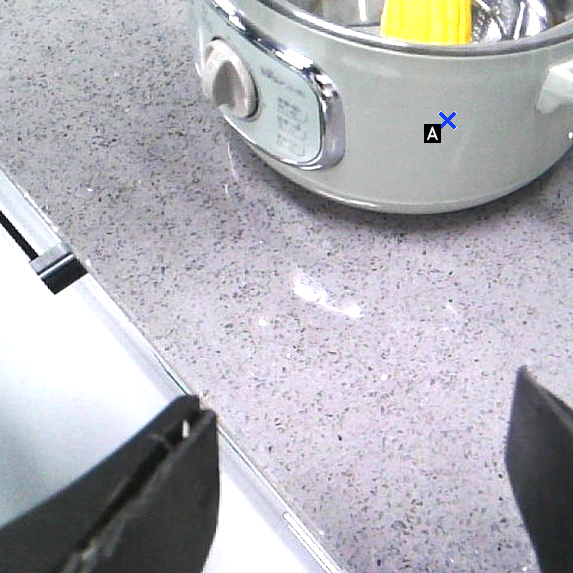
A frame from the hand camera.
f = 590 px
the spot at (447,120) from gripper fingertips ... 19 cm
